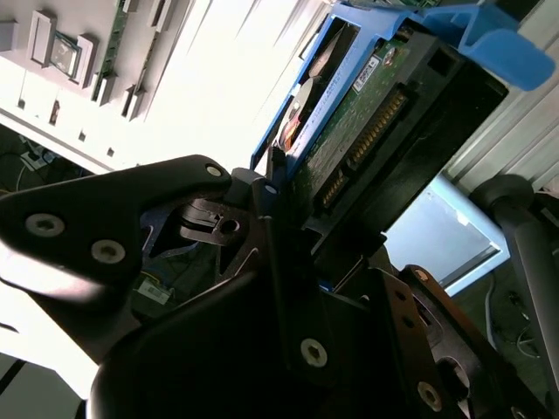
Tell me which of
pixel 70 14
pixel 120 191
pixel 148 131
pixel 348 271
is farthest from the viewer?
pixel 148 131

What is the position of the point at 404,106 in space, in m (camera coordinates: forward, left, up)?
(0.097, -0.036, 0.029)

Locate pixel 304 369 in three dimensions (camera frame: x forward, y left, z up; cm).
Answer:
(6.4, -0.5, -3.0)

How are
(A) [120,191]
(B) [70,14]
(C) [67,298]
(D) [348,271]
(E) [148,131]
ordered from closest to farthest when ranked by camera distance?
(C) [67,298] < (A) [120,191] < (D) [348,271] < (B) [70,14] < (E) [148,131]

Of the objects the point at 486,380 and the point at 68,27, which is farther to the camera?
the point at 68,27

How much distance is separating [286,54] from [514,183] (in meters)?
0.330

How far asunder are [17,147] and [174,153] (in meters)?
1.294

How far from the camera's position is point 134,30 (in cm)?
37.1

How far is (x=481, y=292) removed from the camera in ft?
5.054

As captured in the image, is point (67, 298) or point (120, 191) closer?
point (67, 298)

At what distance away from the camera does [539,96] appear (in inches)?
15.22

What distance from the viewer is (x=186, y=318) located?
0.069 m

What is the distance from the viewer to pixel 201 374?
6.1 cm

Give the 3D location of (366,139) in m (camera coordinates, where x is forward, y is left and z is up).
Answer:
(0.106, -0.027, 0.021)

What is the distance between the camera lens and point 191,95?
41.3cm

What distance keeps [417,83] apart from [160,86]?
1.244ft

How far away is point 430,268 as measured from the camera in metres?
0.483

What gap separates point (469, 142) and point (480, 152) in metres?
0.021

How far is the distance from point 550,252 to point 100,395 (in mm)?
469

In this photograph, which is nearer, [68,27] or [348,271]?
[348,271]

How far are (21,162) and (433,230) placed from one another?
5.190 ft

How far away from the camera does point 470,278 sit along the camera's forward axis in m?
0.477

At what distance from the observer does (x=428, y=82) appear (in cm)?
9.2
